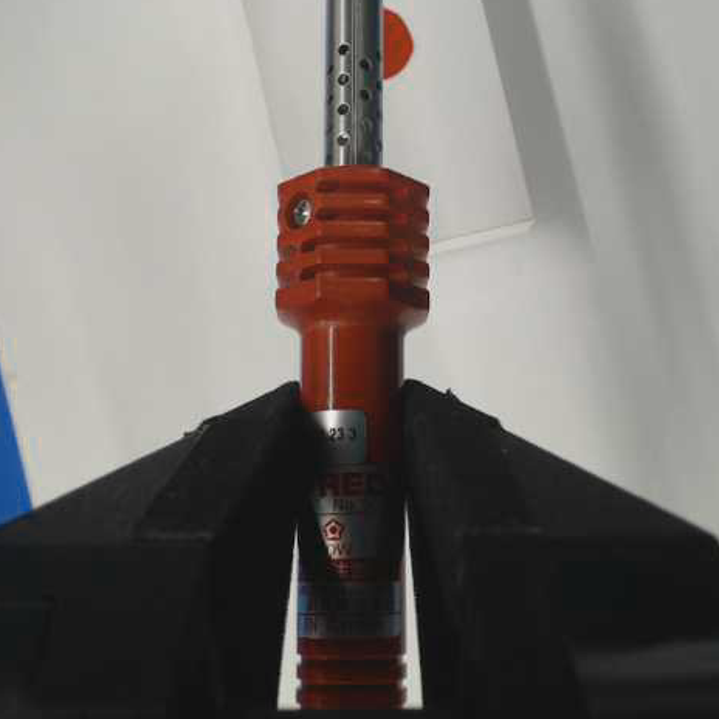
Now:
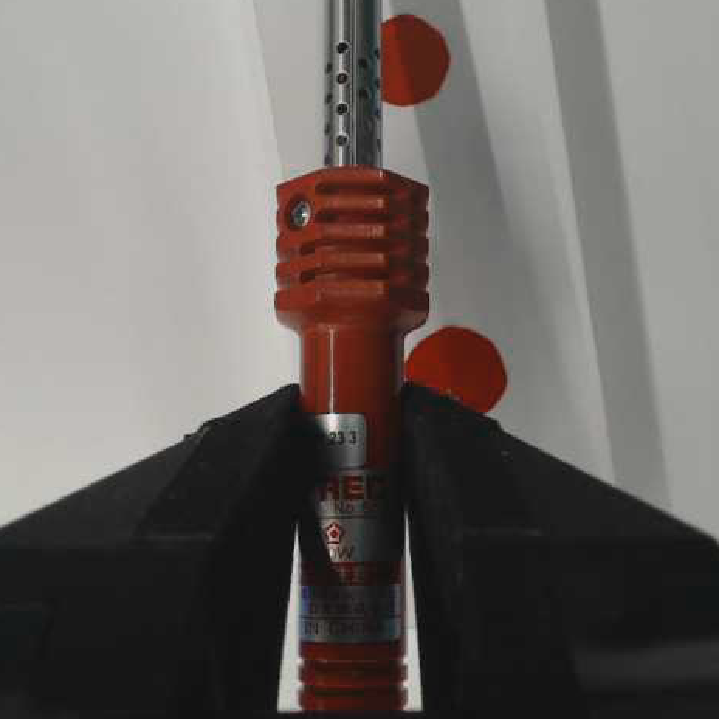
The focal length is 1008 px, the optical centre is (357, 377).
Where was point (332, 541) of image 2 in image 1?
moved
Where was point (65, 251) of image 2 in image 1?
[52, 15]
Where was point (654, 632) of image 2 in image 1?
on the gripper
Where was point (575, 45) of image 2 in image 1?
out of view
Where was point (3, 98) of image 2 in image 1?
out of view
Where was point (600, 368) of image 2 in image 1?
[503, 64]
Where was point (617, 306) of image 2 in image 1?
[512, 12]
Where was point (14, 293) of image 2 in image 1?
[10, 53]
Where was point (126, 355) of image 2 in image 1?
[105, 95]
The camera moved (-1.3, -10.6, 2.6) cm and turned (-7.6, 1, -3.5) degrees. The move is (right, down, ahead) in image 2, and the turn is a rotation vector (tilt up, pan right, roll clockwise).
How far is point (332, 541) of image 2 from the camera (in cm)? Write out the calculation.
In image 1: it moved, so can't triangulate
Estimated depth ≈ 14.8 cm
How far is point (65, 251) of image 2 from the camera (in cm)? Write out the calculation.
In image 1: (52, 15)
Lens distortion: small
With the camera's turn undone = (52, 15) rotated by (7.6, -1, 3.5) degrees = (42, -167)
Disparity in y = -167 − 251 = -418 px
Pixels from centre = -167 − 377 = -544 px
Depth = (focal length × move down − pixels from centre × move ahead) ÷ disparity = (1008 × (-10.6) − (-544) × 2.6) ÷ (-418) = (-10684.8 − (-1414.4)) ÷ (-418) = -9270.4 ÷ (-418) = 22.2 cm
